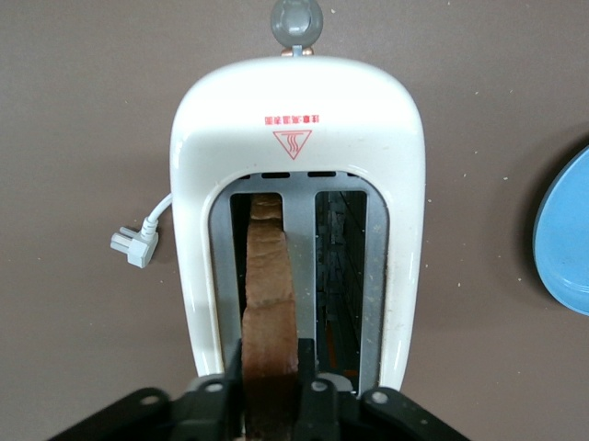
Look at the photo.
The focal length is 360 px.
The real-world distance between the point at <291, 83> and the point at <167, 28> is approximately 198 mm.
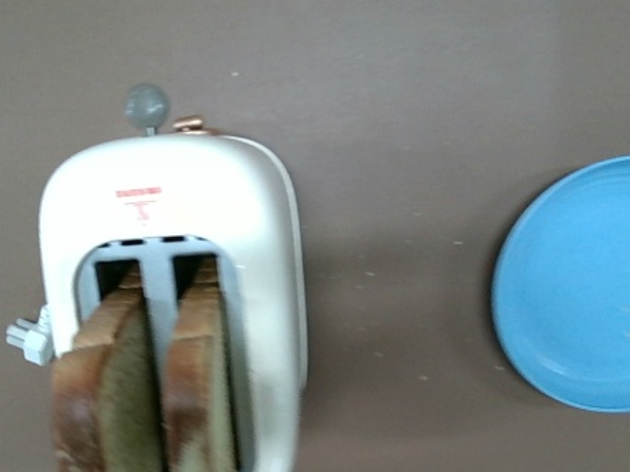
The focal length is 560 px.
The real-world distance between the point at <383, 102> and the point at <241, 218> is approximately 195 mm.
